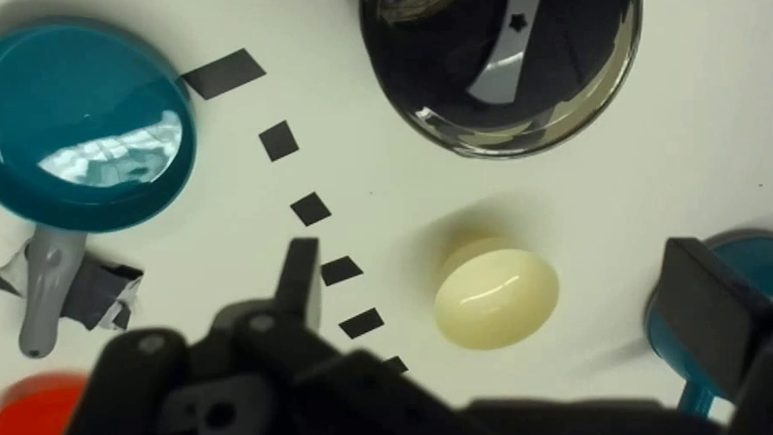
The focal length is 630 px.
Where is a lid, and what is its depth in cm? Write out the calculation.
Pixel: (502, 6)
Edge pixels: (361, 12), (639, 12)
Size in the image = 639 - 361 = 278 px
Real size ≈ 11.4 cm
Depth = focal length · real size / size in the image = 630 · 11.4 / 278 = 25.8 cm
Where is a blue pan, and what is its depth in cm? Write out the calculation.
Pixel: (69, 108)
Edge pixels: (0, 203), (194, 140)
Size in the image = √((194 - 0)² + (203 - 140)²) = 204 px
Real size ≈ 10.3 cm
Depth = focal length · real size / size in the image = 630 · 10.3 / 204 = 31.8 cm
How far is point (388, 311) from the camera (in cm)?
43.1
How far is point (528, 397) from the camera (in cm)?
49.6
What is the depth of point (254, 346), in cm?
10.9
